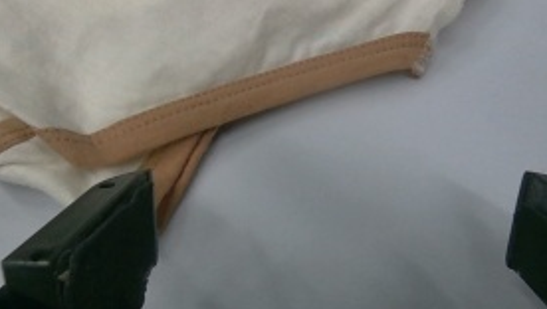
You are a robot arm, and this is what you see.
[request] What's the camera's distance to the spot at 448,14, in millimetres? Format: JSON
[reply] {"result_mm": 158}
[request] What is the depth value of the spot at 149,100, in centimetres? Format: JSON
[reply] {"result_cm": 14.3}
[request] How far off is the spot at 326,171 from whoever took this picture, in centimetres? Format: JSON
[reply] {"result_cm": 13.4}
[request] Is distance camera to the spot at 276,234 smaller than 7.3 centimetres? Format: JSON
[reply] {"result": false}
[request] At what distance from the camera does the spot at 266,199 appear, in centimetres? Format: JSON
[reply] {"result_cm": 13.0}
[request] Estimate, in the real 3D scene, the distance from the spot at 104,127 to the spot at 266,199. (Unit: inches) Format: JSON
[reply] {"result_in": 2.1}
